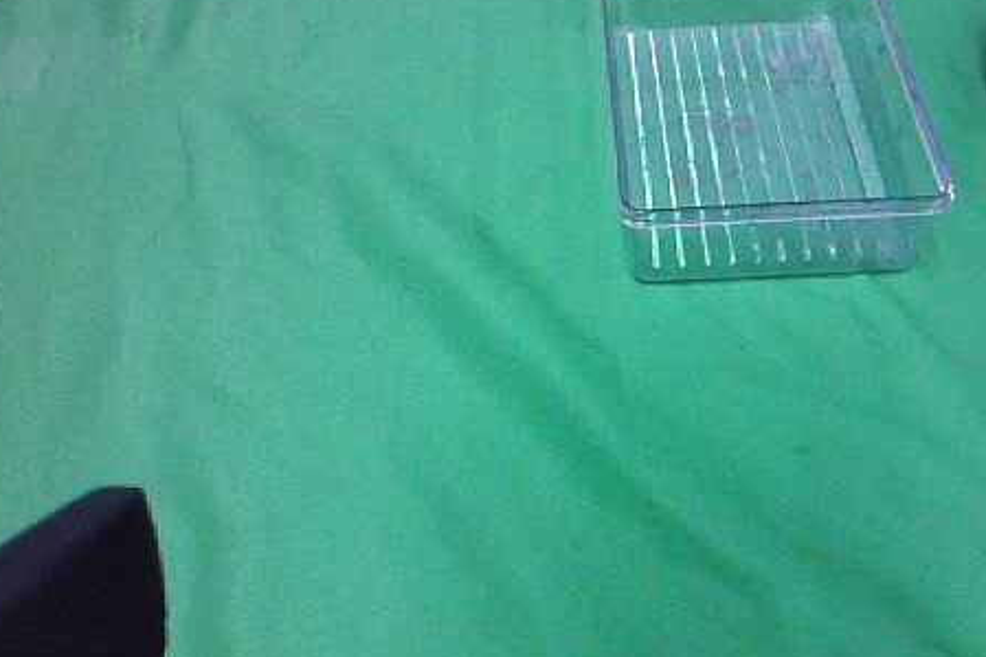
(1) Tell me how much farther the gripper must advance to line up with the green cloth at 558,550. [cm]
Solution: 22.2
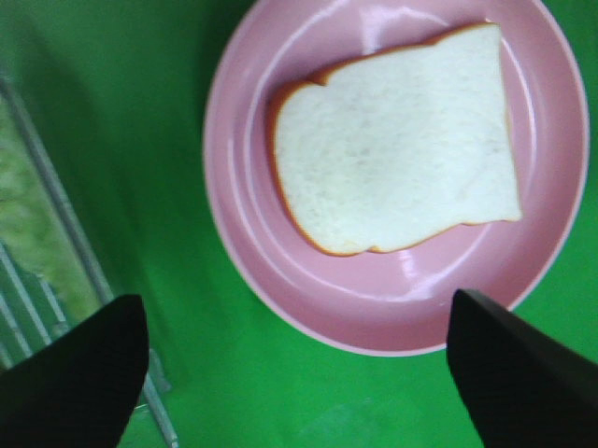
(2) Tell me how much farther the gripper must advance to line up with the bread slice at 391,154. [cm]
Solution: 11.9
